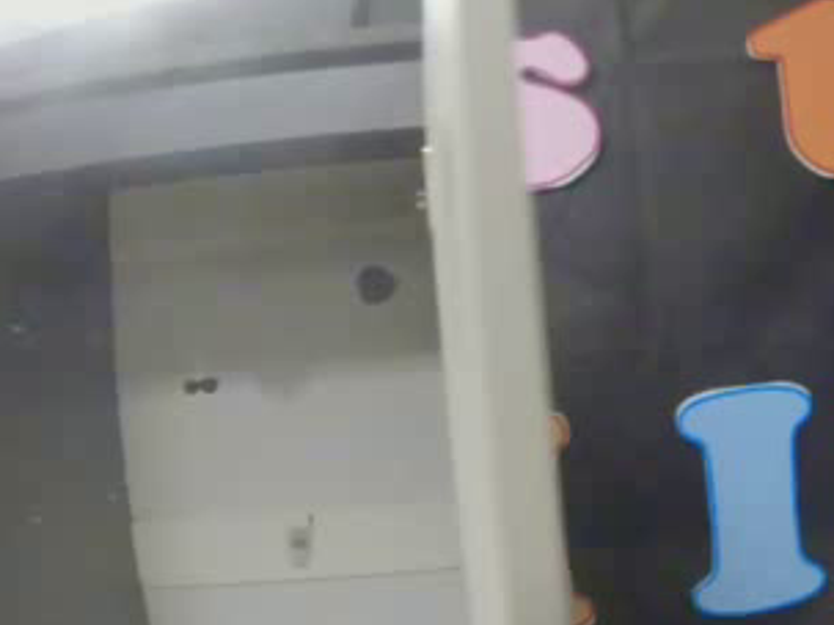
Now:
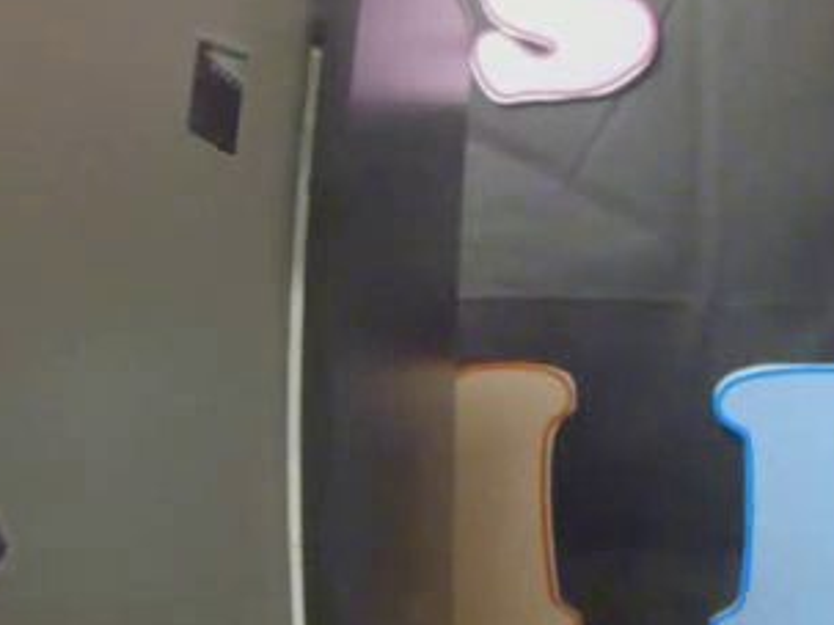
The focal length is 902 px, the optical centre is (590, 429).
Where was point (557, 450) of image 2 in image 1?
[556, 469]
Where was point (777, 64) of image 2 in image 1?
[694, 148]
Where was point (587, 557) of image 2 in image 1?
[594, 554]
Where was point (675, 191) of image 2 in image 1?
[625, 256]
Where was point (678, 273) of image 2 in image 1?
[636, 326]
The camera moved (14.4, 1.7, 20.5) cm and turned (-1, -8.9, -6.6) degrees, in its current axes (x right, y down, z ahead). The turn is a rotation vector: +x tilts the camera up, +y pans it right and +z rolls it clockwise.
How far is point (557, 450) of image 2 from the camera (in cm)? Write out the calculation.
In image 1: (556, 469)
Lens distortion: small
Corrected for the turn = (556, 469) rotated by (1, 8.9, 6.6) degrees = (693, 457)
Disparity in x = 693 - 557 = 136 px
Pixels from centre = 693 - 590 = 103 px
Depth = (focal length * move right - pixels from centre * move ahead) / disparity = (902 * 14.4 - 103 * 20.5) / 136 = (12988.8 - 2111.5) / 136 = 10877.3 / 136 = 80.0 cm
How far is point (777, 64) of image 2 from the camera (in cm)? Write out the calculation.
In image 1: (694, 148)
Lens distortion: too large to triangulate
Depth ≈ 75.2 cm
